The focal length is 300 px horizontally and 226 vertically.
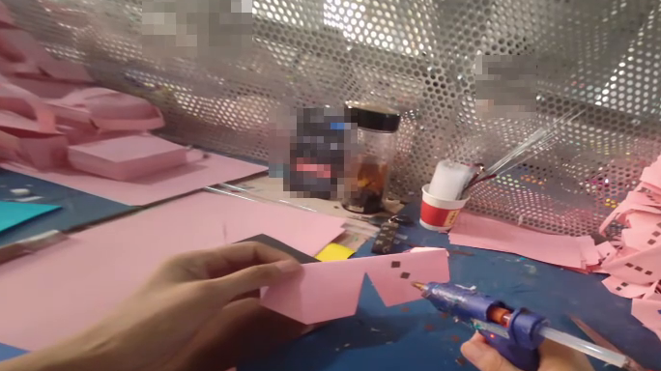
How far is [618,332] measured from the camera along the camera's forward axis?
8.45 inches

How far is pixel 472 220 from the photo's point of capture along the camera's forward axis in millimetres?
471

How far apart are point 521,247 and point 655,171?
0.730 ft

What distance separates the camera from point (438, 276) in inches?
9.65

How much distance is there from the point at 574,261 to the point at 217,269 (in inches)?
16.86

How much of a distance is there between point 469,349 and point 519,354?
3.7cm

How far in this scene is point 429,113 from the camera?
0.460 m

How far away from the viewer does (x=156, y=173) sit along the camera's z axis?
60.2cm

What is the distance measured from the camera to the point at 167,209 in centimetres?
50.0

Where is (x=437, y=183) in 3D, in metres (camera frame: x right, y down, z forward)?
(0.135, -0.011, 0.403)

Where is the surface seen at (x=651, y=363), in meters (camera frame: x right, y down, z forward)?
(0.311, 0.234, 0.174)

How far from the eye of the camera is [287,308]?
0.244 metres

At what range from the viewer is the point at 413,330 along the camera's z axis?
252 millimetres

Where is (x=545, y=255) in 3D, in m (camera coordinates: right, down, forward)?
(0.302, 0.123, 0.365)

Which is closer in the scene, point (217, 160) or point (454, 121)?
point (454, 121)

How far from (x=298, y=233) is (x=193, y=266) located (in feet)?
0.616

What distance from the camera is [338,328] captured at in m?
0.262

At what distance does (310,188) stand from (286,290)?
32.6cm

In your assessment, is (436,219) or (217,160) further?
(217,160)

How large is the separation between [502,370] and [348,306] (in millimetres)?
133
